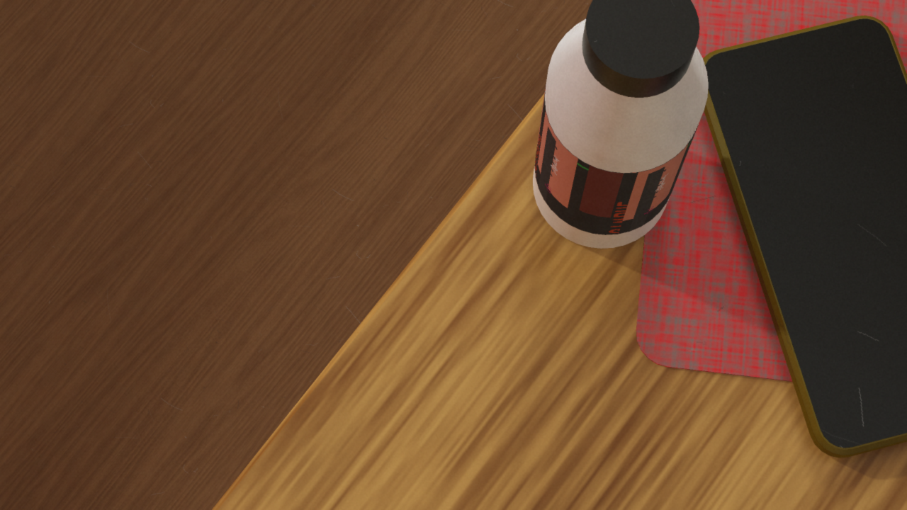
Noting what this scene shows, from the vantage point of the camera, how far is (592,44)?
425 mm

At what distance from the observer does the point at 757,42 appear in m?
0.55

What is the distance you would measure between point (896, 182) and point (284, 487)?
224 millimetres

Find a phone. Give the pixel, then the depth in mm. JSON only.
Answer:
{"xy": [825, 214], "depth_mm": 533}

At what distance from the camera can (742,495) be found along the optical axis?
0.52m

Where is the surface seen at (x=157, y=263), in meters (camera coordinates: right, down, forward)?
(-0.225, 0.006, 1.234)

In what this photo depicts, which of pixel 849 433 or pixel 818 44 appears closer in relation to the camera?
pixel 849 433

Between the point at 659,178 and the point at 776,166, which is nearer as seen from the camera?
the point at 659,178

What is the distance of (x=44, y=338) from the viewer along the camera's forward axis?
1.22 m

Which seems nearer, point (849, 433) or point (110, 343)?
point (849, 433)

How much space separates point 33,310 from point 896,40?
0.82 meters

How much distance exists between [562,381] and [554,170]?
0.07m

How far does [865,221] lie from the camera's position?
0.53 meters

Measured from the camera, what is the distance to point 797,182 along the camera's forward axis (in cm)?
53.7

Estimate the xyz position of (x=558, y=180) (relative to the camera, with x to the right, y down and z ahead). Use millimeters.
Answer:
(32, -23, 498)

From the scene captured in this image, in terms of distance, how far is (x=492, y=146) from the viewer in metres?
1.26

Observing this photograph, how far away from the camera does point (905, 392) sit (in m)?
0.52

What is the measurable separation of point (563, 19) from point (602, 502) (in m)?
0.82
